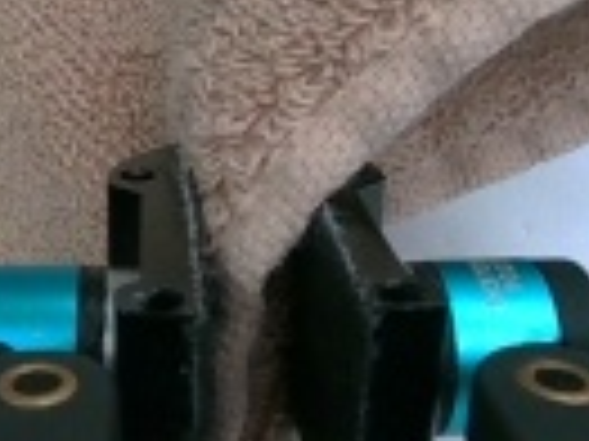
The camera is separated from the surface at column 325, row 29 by 98mm.
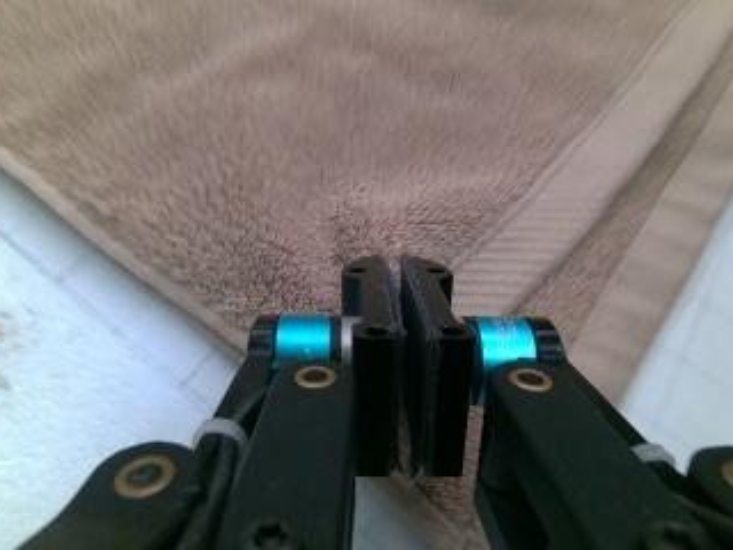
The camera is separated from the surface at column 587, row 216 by 151mm.
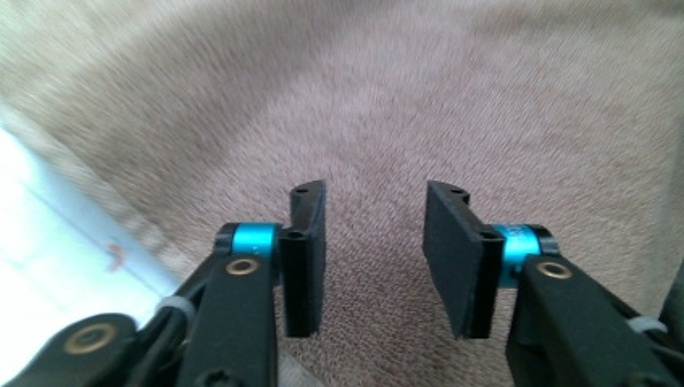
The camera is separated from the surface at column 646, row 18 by 180mm.
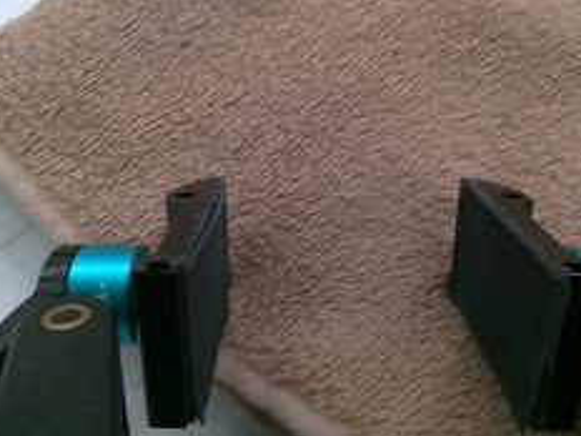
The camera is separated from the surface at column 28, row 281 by 124mm.
